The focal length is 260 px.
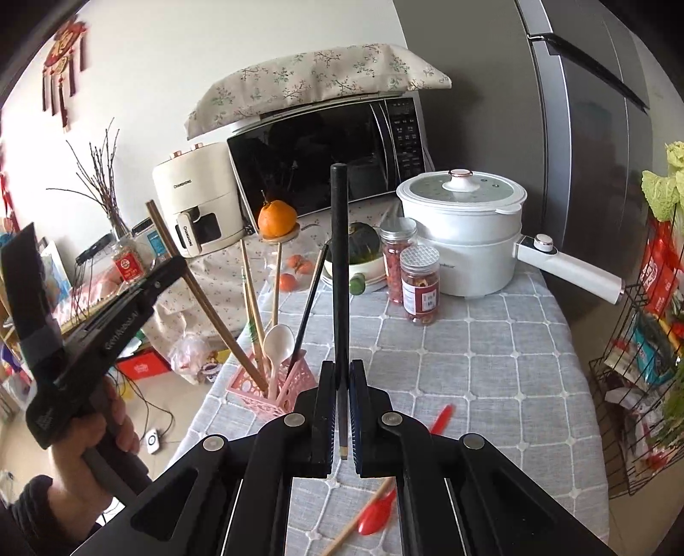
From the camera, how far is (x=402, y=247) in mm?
386

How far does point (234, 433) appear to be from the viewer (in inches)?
12.70

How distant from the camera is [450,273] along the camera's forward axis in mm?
404

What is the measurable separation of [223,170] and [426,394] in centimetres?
68.1

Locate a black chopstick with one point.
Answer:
(340,265)

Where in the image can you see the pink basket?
(274,387)

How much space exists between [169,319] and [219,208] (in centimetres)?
37.7

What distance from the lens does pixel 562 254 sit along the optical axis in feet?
0.993

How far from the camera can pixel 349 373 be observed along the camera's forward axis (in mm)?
114

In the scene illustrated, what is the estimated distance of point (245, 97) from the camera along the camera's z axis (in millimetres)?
388

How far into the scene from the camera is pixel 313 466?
6.5 cm

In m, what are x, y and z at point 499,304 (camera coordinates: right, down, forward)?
(0.269, 0.006, 0.402)

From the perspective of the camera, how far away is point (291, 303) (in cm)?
53.3

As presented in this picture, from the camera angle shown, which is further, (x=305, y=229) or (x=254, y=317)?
(x=305, y=229)

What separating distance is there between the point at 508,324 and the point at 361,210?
0.458 meters

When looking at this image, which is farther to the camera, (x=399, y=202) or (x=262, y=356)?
(x=399, y=202)

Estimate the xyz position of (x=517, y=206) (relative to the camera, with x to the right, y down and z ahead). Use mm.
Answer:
(248, -135, 300)

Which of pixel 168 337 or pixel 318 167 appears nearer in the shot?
pixel 318 167

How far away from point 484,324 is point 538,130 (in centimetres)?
42.9
